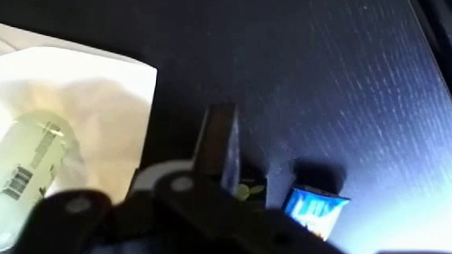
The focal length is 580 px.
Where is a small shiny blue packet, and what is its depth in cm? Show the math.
Position in the image: (313, 208)
Edges: (290, 193), (337, 220)
Apparent size = √((337 − 290)² + (220 − 193)²) = 54 px
Actual size ≈ 4.6 cm
Distance = focal length × actual size ÷ apparent size = 580 × 4.6 ÷ 54 = 49.4 cm
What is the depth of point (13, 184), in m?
0.40
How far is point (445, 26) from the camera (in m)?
0.43
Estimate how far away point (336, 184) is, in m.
0.49
